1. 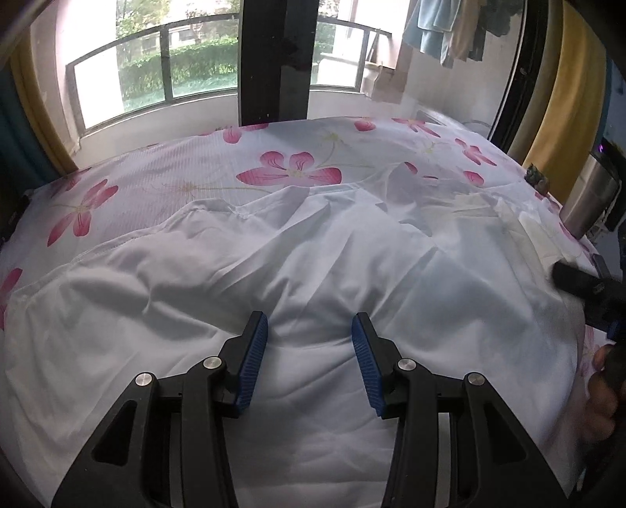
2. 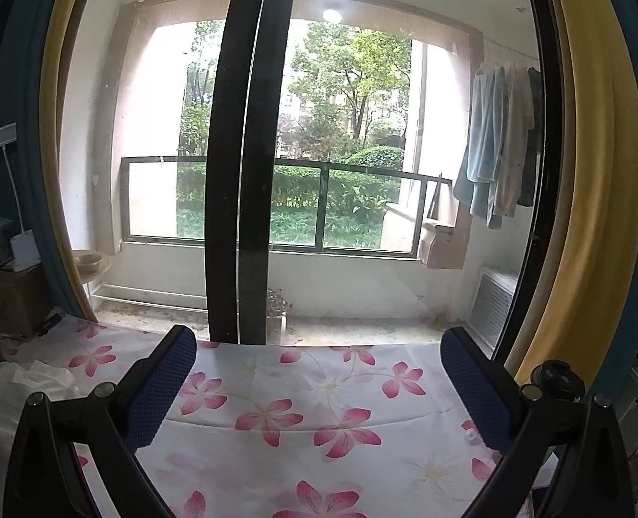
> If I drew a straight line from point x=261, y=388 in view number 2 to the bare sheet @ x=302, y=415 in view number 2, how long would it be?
About 92 mm
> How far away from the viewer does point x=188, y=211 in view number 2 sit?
About 1882 mm
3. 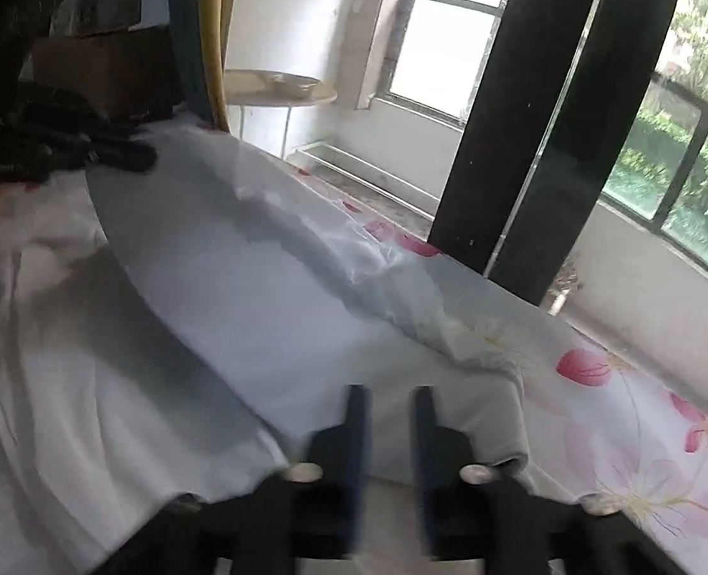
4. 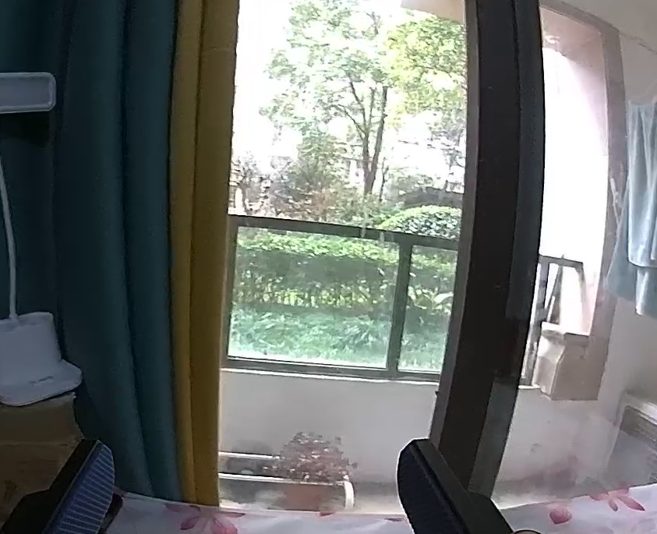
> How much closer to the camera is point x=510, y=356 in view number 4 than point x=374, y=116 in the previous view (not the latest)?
1241 mm
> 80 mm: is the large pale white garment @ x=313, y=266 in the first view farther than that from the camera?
Yep
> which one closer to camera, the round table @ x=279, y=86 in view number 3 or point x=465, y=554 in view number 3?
Point x=465, y=554 in view number 3
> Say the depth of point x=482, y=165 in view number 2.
About 1168 mm
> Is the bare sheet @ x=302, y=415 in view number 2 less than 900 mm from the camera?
Yep
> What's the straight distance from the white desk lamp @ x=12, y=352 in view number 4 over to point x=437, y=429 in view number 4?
About 539 mm
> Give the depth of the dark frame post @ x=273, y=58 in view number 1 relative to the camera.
About 278 mm
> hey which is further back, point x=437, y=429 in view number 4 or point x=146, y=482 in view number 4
Point x=437, y=429 in view number 4
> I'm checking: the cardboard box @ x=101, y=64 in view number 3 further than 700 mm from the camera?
Nope
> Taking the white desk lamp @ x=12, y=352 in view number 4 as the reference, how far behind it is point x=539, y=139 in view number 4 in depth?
About 174 mm
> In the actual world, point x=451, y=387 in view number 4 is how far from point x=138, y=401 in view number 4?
About 384 mm
